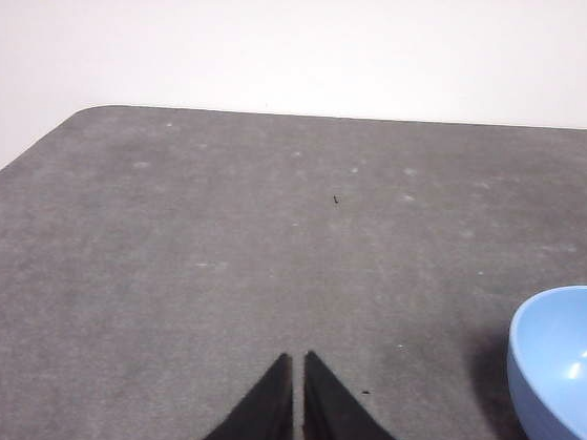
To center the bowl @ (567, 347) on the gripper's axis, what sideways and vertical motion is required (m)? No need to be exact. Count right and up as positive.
(0.16, -0.08)
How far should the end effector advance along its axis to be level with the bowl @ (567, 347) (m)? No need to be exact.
0.14
